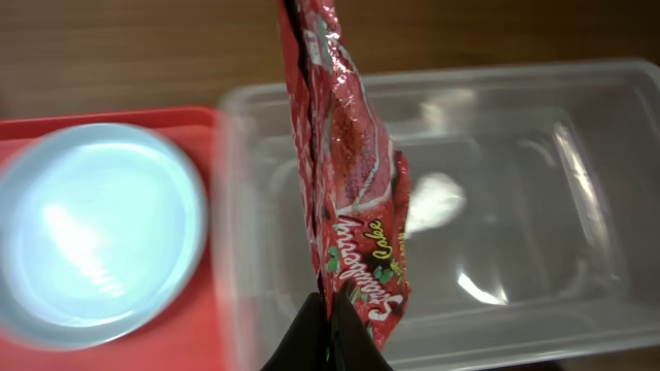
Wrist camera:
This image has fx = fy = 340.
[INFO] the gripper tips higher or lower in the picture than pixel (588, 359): higher
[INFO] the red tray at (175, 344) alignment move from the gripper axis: 12.3 centimeters to the left / 15.9 centimeters down
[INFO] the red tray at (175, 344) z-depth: 26.9 centimeters
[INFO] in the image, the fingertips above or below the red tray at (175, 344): above
